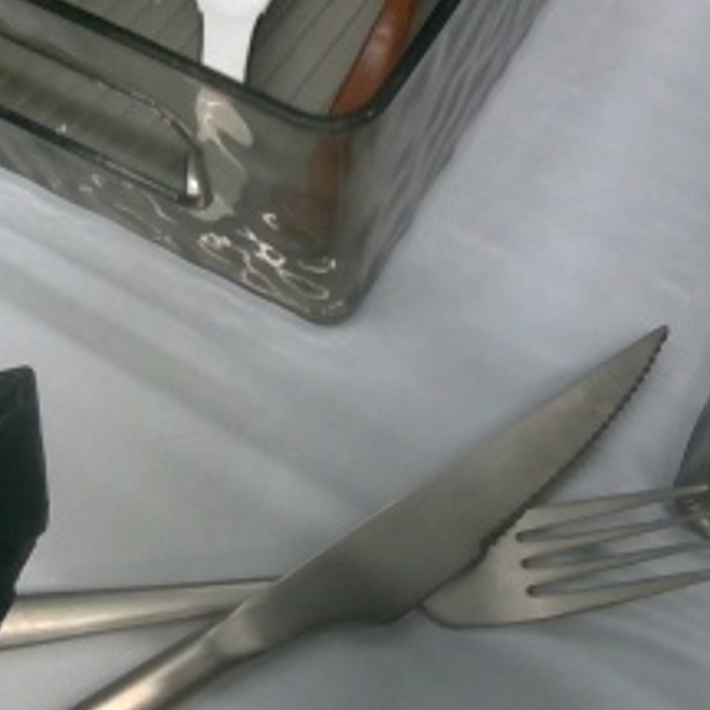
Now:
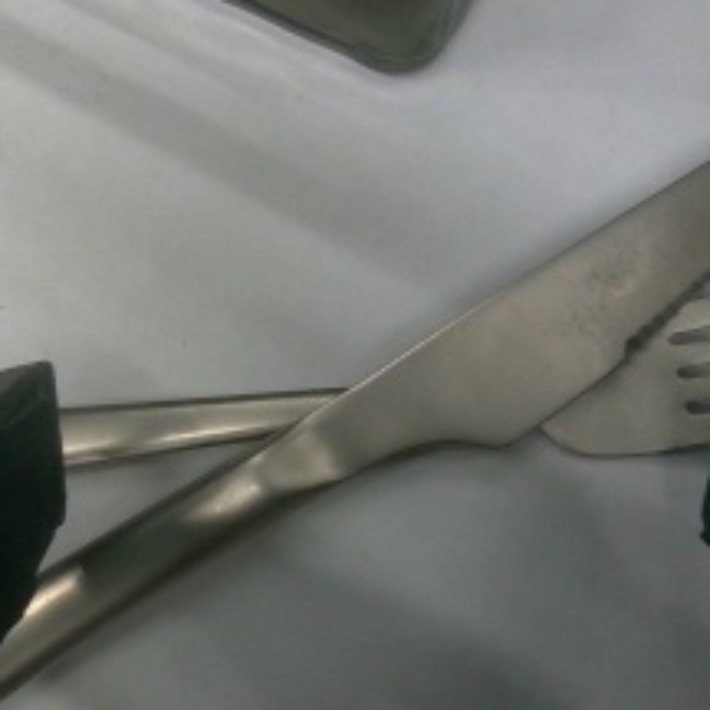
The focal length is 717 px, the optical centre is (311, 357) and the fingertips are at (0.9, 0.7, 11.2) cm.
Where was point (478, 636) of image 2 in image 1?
out of view
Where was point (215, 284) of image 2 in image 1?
[185, 492]
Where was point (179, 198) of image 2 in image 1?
[162, 422]
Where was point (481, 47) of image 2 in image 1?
[389, 303]
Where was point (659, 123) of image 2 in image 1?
[518, 362]
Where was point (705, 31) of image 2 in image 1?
[554, 288]
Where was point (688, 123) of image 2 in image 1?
[540, 362]
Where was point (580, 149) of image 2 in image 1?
[459, 383]
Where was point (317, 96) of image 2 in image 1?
[265, 342]
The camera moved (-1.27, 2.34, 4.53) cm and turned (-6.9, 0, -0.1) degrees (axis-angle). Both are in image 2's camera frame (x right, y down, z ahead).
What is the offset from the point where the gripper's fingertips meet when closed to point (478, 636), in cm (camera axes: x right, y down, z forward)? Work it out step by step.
In image 1: out of view, so can't triangulate
Depth ≈ 10.6 cm
Right of the camera = (x − centre x) × depth ÷ focal length = (478 − 311) × 10.6 ÷ 717 = 2.5 cm
Down from the camera = (y − centre y) × depth ÷ focal length = (636 − 357) × 10.6 ÷ 717 = 4.1 cm
From the fingertips = (right, down, depth) − fingertips = (2.5, 4.1, 10.6) − (0.9, 0.7, 11.2) = (1.6, 3.4, -0.6) cm
Would the fingertips close on that exact spot? no
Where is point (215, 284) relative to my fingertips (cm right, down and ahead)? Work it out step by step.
In image 1: (185, 492)
Lens distortion: small
Corrected for the turn = (185, 492) rotated by (6.9, 0, 0.1) degrees = (187, 404)
Parallax in y = 404 − 284 = 120 px
Pixels from centre = 404 − 357 = 47 px
Depth = (focal length × move down − pixels from centre × move ahead) ÷ parallax = (717 × 2.34 − 47 × 4.53) ÷ 120 = (1677.78 − 212.91) ÷ 120 = 1464.87 ÷ 120 = 12.2 cm
Right of the camera = (x − centre x) × depth ÷ focal length = (215 − 311) × 12.2 ÷ 717 = -1.6 cm
Down from the camera = (y − centre y) × depth ÷ focal length = (284 − 357) × 12.2 ÷ 717 = -1.2 cm
From the fingertips = (right, down, depth) − fingertips = (-1.6, -1.2, 12.2) − (0.9, 0.7, 11.2) = (-2.5, -1.9, 1.0) cm
Would the fingertips close on that exact spot? no
